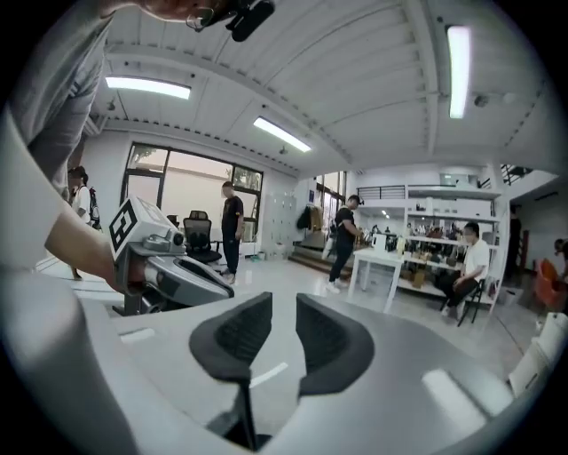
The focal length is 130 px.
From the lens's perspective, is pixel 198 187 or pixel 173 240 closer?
pixel 173 240

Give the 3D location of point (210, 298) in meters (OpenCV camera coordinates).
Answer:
(-0.093, 0.088, 0.142)

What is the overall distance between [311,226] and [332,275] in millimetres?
2712

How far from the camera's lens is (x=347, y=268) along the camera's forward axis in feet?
9.328

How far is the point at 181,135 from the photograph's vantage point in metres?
2.134

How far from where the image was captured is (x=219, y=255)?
6.722 feet

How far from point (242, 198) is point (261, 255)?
1.717m

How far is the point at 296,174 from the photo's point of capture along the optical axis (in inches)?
178.78

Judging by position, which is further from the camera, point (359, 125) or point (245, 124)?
point (245, 124)

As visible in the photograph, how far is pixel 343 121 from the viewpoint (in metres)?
1.907

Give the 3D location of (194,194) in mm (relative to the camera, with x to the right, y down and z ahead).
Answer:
(-2253, -803, 2898)

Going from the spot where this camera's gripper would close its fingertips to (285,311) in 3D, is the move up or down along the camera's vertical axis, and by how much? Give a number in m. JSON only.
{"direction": "down", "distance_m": 0.975}

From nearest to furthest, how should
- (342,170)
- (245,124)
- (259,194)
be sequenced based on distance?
1. (245,124)
2. (342,170)
3. (259,194)

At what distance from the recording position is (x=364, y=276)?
6.981 ft

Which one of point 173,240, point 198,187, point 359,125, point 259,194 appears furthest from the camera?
point 259,194

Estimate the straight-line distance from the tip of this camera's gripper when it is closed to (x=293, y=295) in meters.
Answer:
2.013

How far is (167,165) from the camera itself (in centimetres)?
231.8

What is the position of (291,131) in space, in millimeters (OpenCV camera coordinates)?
(116, -1945, 2391)

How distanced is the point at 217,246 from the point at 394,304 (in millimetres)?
3029

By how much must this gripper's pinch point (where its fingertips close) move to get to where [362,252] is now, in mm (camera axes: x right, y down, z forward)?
(1025, 295, 1514)

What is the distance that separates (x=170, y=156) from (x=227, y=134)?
57.84 inches

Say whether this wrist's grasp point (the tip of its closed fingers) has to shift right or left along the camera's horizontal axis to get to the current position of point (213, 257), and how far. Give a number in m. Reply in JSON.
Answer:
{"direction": "left", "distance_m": 1.140}

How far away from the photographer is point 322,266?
312.9 cm

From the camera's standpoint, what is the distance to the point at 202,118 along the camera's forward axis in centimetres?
190.5

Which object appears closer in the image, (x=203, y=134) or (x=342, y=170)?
(x=203, y=134)

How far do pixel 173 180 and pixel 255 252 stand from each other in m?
2.827

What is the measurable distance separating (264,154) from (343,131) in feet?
7.114
